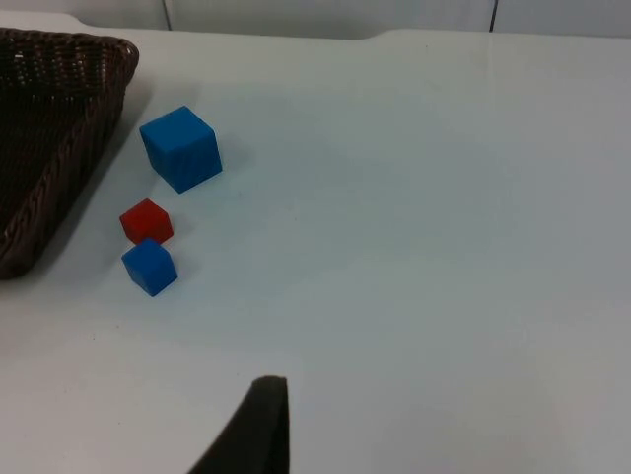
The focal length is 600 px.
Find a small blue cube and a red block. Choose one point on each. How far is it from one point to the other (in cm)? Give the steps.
Small blue cube: at (180, 143), depth ≈ 53.1 cm
Red block: at (145, 221), depth ≈ 50.8 cm
Difference in the image plane ≈ 7.4 cm
Depth difference = 53.1 − 50.8 = 2.3 cm
Straight-line distance = √(difference in the image plane² + depth difference²) = √(7.4² + 2.3²) = 7.7 cm
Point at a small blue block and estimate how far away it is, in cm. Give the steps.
Position in the image: (148, 262)
Edges: (136, 246), (165, 287)
Size in pixels = √((165 − 136)² + (287 − 246)²) = 50 px
Actual size ≈ 4.0 cm
Distance from the camera = focal length × actual size / size in pixels = 600 × 4.0 / 50 = 48.0 cm
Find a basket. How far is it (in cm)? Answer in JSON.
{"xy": [64, 81], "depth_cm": 62.7}
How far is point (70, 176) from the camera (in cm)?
53.2
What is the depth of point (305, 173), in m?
0.578
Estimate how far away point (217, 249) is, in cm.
51.8
